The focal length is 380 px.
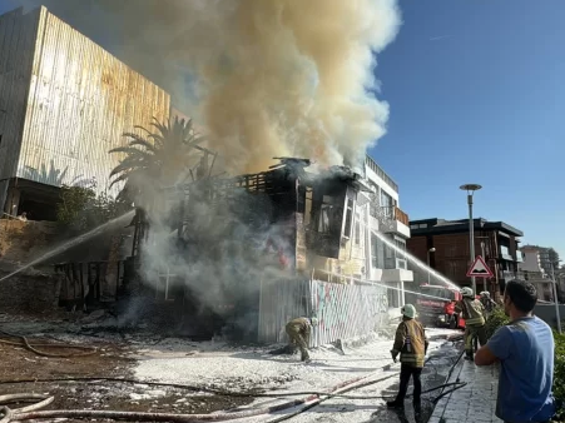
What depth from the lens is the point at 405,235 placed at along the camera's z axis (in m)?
28.0

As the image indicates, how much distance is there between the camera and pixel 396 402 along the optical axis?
532 centimetres

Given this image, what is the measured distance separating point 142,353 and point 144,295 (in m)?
6.13

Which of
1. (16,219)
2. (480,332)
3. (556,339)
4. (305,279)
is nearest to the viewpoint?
(556,339)

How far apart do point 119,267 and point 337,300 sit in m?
10.6

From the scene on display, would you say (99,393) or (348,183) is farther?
(348,183)

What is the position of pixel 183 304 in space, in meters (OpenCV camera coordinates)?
(-3.46, 3.30, 13.79)

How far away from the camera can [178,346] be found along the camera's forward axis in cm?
1122

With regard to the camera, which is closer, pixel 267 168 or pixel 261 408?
pixel 261 408

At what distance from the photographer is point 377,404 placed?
5.55m

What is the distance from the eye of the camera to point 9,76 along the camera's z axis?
2397cm

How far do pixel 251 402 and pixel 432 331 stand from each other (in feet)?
44.8

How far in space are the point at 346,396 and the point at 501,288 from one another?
1606 inches

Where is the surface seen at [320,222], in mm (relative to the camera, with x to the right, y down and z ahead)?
(1498, 419, 14974)

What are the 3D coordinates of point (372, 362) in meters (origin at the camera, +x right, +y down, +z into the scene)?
(2.18, 3.63, 9.11)

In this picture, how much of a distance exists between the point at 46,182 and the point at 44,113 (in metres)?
4.12

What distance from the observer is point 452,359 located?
31.4 feet

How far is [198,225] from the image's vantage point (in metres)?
14.8

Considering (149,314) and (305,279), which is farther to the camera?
(149,314)

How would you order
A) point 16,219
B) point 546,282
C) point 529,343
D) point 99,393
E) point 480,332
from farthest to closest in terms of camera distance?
point 546,282, point 16,219, point 480,332, point 99,393, point 529,343

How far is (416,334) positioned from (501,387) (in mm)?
2953

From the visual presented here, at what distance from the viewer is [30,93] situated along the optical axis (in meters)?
23.1

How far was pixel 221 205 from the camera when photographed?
14.6 meters
